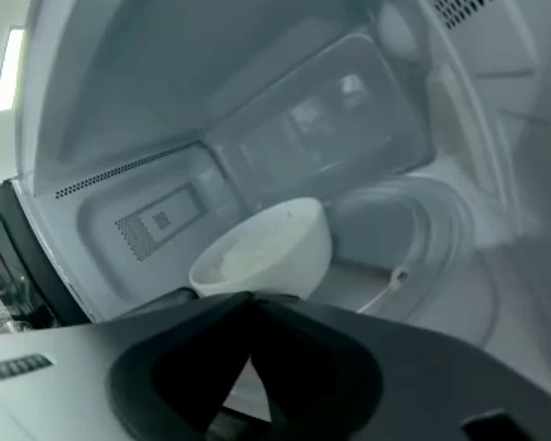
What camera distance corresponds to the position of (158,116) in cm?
17.2

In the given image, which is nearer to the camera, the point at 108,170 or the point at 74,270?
the point at 74,270

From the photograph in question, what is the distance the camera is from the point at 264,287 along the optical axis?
0.112 meters

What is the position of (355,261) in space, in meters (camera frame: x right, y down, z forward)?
(0.055, 0.029, 0.156)

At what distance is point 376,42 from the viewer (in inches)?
7.66

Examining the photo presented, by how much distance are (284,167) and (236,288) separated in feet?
0.845

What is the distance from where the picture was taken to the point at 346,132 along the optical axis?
0.279 metres

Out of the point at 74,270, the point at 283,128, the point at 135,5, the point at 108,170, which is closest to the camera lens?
the point at 135,5

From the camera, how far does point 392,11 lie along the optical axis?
8.2 centimetres

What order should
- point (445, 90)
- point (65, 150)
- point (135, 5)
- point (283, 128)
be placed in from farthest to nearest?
point (283, 128) > point (65, 150) > point (445, 90) > point (135, 5)

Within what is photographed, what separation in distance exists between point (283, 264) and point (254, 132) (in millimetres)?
263

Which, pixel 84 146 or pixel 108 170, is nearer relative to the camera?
pixel 84 146

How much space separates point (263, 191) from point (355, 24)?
0.268 metres

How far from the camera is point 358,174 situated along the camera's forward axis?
0.961 feet

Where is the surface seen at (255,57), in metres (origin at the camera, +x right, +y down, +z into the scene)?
(-0.015, -0.148, 0.174)

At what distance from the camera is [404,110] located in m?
0.231

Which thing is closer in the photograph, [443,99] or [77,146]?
[443,99]

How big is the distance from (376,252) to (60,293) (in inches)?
10.34

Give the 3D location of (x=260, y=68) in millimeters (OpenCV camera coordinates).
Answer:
(-14, -163, 209)

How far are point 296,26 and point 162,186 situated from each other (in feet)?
0.815

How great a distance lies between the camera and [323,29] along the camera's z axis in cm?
17.1

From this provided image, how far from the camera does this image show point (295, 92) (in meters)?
0.271

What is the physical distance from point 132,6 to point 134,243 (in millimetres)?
243
